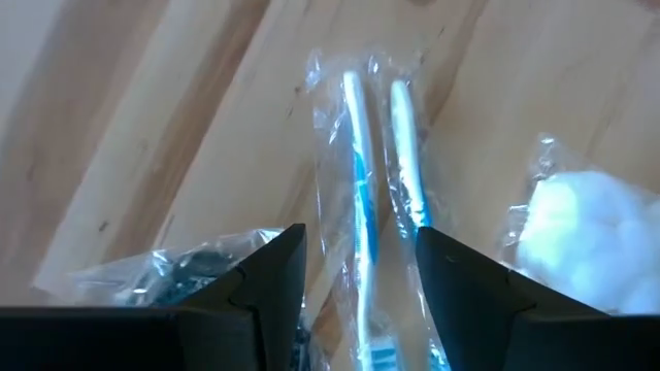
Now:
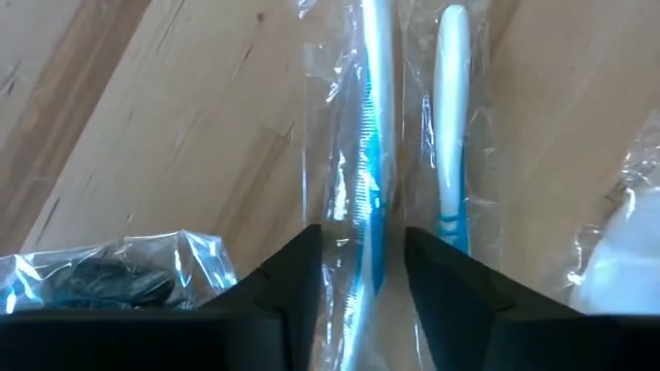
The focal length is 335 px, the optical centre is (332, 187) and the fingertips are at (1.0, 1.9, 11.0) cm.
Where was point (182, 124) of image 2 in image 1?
[251, 160]
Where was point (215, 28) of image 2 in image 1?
[266, 99]
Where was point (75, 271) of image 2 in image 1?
[190, 260]
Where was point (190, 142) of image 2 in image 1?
[255, 172]
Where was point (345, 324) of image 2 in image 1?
[357, 283]
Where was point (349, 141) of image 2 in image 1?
[346, 167]
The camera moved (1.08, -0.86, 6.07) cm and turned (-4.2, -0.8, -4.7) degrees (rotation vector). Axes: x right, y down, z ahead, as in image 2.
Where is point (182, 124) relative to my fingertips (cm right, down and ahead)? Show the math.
In image 1: (251, 160)
Lens distortion: small
Corrected for the turn = (251, 160) rotated by (4.2, 0.8, 4.7) degrees = (259, 129)
Parallax in x = 259 − 182 = 77 px
Pixels from centre = 259 − 332 = -73 px
Depth = (focal length × move right − pixels from centre × move ahead) / parallax = (335 × 1.08 − (-73) × 6.07) / 77 = (361.8 − (-443.11)) / 77 = 804.91 / 77 = 10.5 cm
Right of the camera = (x − centre x) × depth / focal length = (182 − 332) × 10.5 / 335 = -4.7 cm
Down from the camera = (y − centre y) × depth / focal length = (124 − 187) × 10.5 / 335 = -2.0 cm
Offset = (right, down, depth) − fingertips = (-4.7, -2.0, 10.5) − (1.0, 1.9, 11.0) = (-5.7, -3.9, -0.5) cm
Is that point where the fingertips would close? no
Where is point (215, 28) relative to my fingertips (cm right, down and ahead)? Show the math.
In image 1: (266, 99)
Lens distortion: small
Corrected for the turn = (266, 99) rotated by (4.2, 0.8, 4.7) degrees = (278, 67)
Parallax in x = 278 − 215 = 63 px
Pixels from centre = 278 − 332 = -54 px
Depth = (focal length × move right − pixels from centre × move ahead) / parallax = (335 × 1.08 − (-54) × 6.07) / 63 = (361.8 − (-327.78)) / 63 = 689.58 / 63 = 10.9 cm
Right of the camera = (x − centre x) × depth / focal length = (215 − 332) × 10.9 / 335 = -3.8 cm
Down from the camera = (y − centre y) × depth / focal length = (28 − 187) × 10.9 / 335 = -5.2 cm
Offset = (right, down, depth) − fingertips = (-3.8, -5.2, 10.9) − (1.0, 1.9, 11.0) = (-4.8, -7.1, -0.1) cm
Is that point where the fingertips would close? no
